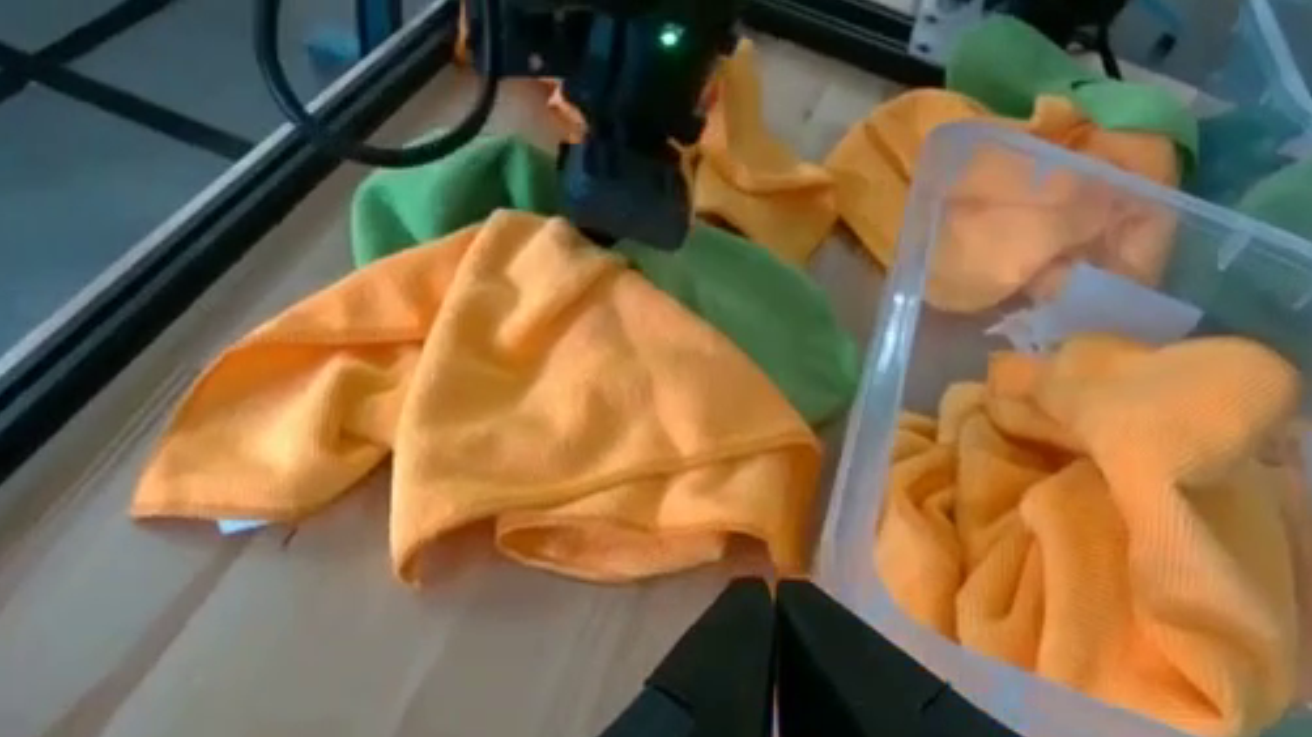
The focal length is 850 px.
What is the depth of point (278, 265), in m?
0.418
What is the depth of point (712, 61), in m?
0.369
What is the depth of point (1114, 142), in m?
0.501
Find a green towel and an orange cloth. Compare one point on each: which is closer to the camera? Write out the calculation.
Green towel: pixel (1012, 66), depth ≈ 59.1 cm
Orange cloth: pixel (495, 359), depth ≈ 37.3 cm
Comparison: 37.3 < 59.1
Closer to the camera: orange cloth
